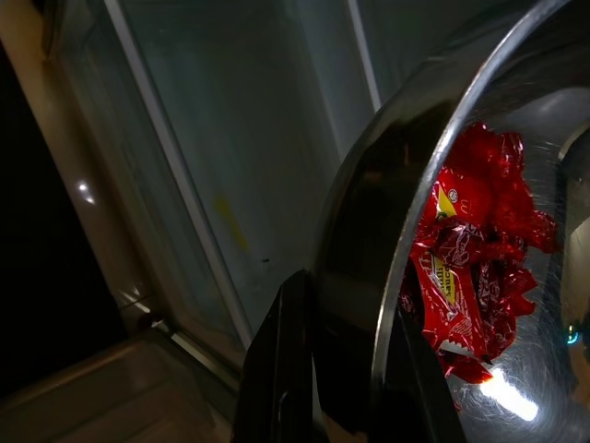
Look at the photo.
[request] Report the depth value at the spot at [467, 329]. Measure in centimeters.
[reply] About 13.6 cm.
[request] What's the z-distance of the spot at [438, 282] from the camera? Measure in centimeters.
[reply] About 13.2 cm.
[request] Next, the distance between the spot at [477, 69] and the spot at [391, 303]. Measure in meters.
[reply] About 0.043 m.
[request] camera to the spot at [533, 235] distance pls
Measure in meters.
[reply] About 0.151 m.
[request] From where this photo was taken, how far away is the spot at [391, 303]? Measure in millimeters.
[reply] About 66 mm.
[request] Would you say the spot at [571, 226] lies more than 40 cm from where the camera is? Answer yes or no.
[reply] No.
